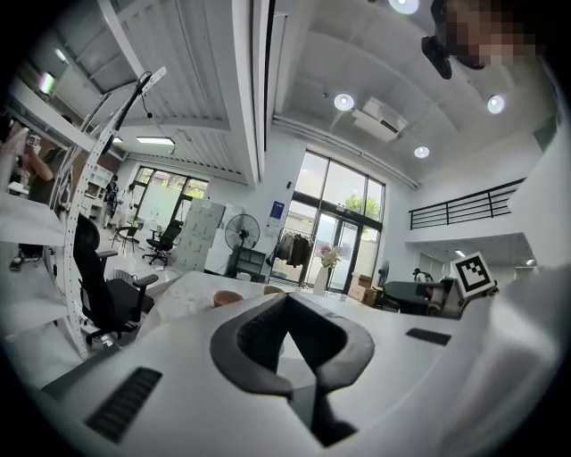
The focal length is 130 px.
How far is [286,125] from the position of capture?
370.8 centimetres

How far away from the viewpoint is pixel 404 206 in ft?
14.517

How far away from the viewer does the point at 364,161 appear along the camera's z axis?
14.049 feet

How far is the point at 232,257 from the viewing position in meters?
2.936

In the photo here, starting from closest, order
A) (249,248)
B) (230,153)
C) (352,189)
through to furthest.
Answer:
(230,153)
(249,248)
(352,189)

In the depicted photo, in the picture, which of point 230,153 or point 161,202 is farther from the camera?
point 161,202

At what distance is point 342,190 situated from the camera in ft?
14.369

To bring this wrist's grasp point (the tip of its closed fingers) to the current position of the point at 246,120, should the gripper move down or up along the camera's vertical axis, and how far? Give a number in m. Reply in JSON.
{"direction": "up", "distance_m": 1.499}

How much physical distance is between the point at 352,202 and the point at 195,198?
4.809 metres

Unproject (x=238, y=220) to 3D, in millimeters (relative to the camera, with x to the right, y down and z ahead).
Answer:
(-1083, -189, 3013)

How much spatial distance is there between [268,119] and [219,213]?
3.118 metres

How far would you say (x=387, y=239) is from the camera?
161.49 inches

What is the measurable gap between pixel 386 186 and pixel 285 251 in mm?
4763

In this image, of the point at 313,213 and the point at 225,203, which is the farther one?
the point at 313,213

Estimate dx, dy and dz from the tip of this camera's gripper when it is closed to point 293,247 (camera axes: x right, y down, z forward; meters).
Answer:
(0.180, 0.440, 3.263)

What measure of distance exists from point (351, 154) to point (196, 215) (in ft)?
17.176

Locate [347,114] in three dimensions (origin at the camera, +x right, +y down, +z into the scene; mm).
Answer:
(2025, -3725, 3417)

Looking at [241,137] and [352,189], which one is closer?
[241,137]

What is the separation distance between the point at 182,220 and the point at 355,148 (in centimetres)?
609.7

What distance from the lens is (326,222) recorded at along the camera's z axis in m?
4.172

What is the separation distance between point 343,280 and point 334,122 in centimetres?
516.8

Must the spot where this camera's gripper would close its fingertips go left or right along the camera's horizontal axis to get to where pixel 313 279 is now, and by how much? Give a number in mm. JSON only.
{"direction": "right", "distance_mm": 842}

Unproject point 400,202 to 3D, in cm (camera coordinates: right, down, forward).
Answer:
(458.4, -104.5, 440.9)

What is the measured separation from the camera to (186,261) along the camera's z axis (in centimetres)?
277.1

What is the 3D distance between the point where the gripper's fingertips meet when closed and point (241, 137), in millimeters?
2243

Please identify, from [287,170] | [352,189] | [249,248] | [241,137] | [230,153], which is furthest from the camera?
[352,189]

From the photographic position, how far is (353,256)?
13.529 ft
